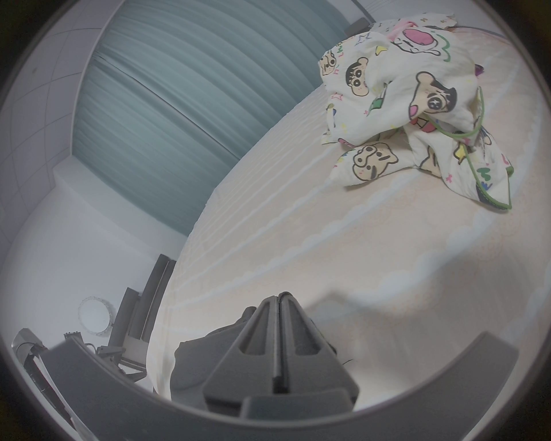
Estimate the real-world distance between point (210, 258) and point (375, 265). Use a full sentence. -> The 3D distance between point (210, 258) and point (375, 265) comes to 379 millimetres.
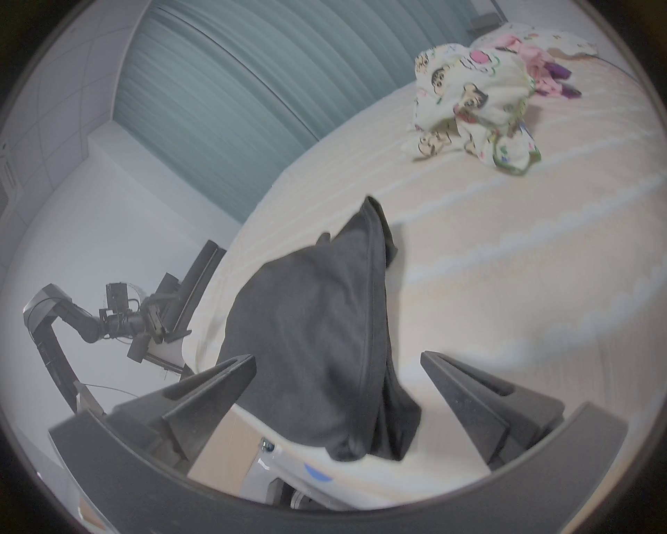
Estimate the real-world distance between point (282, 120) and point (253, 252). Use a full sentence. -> The 3D distance between point (282, 120) and point (253, 252) comes to 1415 millimetres.
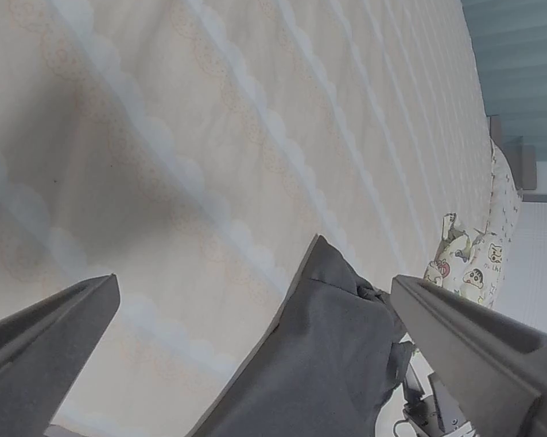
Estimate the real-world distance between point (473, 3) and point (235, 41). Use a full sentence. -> The 3D distance between point (473, 3) and point (235, 41) comes to 1535 millimetres.
